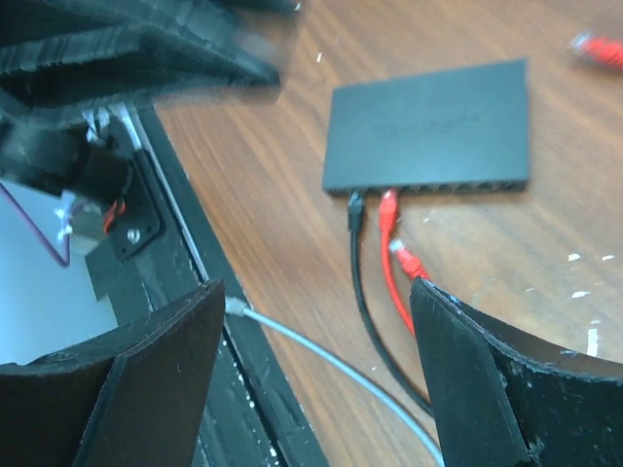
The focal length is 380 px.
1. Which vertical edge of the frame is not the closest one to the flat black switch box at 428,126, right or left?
left
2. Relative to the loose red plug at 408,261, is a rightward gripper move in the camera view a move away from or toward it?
toward
